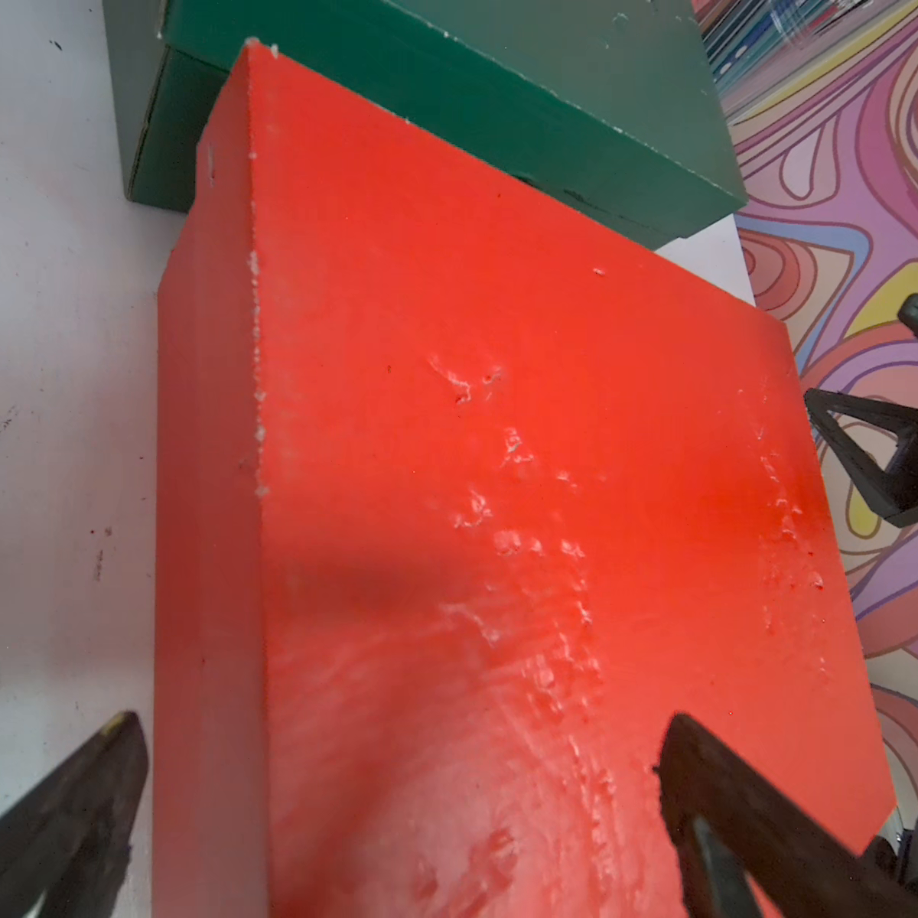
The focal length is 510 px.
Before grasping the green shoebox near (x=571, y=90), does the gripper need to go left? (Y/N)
N
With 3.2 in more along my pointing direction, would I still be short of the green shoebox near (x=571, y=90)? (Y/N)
Y
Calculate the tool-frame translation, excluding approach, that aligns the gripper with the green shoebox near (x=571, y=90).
right 2.8 in / up 4.6 in
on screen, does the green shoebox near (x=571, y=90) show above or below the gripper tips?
above
